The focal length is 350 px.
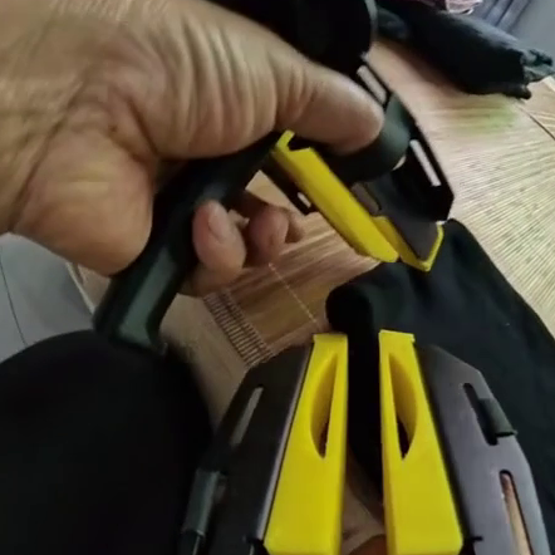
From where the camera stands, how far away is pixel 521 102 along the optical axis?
35.27 inches

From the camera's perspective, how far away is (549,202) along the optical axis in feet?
1.810

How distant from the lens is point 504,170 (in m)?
0.567

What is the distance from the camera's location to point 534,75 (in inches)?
27.82

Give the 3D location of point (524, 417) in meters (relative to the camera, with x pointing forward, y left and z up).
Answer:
(0.254, -0.228, -0.125)

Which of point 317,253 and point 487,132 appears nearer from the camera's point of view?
point 317,253

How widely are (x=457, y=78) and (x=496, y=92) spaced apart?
14.8cm

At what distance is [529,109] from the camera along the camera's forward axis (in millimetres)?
872

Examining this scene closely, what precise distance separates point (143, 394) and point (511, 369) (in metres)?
0.339

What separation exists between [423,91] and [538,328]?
59.2 centimetres

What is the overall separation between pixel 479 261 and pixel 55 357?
43.1 cm

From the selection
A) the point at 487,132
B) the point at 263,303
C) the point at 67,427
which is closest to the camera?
the point at 67,427

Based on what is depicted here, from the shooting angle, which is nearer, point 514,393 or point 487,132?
point 514,393

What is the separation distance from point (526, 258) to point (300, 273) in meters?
0.351

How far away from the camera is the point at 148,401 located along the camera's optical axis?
0.258 m

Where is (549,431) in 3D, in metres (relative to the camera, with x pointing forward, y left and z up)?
(0.249, -0.262, -0.142)

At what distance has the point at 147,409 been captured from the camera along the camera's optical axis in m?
0.254

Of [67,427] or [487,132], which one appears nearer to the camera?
[67,427]

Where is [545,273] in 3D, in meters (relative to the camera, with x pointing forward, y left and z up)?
(0.423, -0.390, 0.025)

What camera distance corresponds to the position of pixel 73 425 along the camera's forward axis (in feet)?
0.731

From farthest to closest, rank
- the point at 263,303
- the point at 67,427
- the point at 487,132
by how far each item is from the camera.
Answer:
the point at 487,132 → the point at 263,303 → the point at 67,427

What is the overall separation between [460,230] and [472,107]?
0.534 m

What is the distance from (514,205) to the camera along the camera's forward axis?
1.648ft
